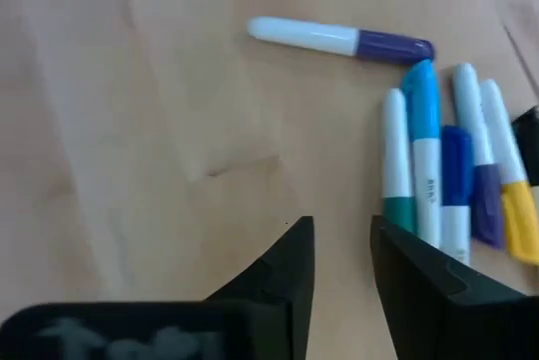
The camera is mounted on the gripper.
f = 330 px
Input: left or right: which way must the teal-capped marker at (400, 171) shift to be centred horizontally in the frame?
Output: left
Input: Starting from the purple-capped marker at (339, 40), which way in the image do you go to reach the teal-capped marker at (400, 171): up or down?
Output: down
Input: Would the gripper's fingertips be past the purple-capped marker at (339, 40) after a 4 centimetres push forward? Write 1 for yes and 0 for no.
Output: 0
